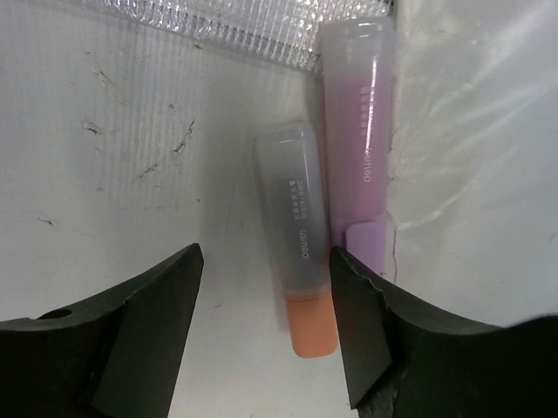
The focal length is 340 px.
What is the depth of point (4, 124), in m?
0.131
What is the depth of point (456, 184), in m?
0.142
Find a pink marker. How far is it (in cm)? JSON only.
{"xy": [359, 45], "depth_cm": 11.7}
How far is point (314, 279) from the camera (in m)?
0.153
